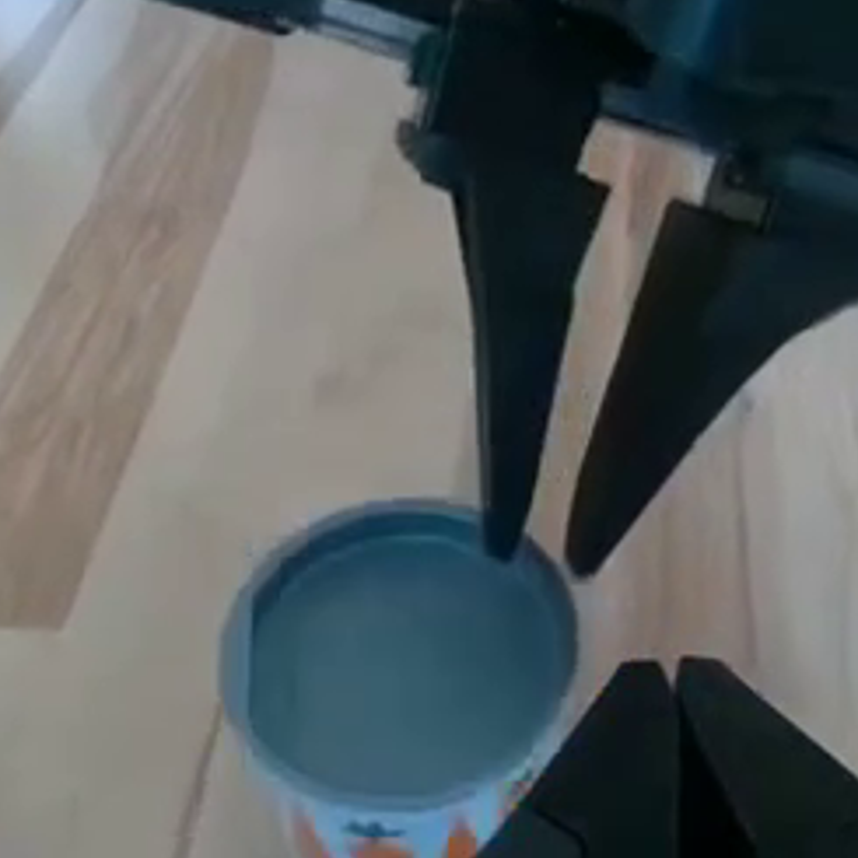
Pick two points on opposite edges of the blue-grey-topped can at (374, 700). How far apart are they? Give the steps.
Real size ≈ 6.0 cm
Endpoints: (284, 821), (484, 555)
Apparent size = √((484 − 284)² + (821 − 555)²) = 333 px
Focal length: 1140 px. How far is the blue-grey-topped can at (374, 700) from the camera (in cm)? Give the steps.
Depth = focal length × real size ÷ apparent size = 1140 × 6.0 ÷ 333 = 20.5 cm
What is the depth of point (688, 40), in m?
0.13
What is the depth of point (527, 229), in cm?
17.5
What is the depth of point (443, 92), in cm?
16.0
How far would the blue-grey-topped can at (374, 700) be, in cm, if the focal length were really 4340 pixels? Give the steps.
Depth = focal length × real size ÷ apparent size = 4340 × 6.0 ÷ 333 = 78.2 cm
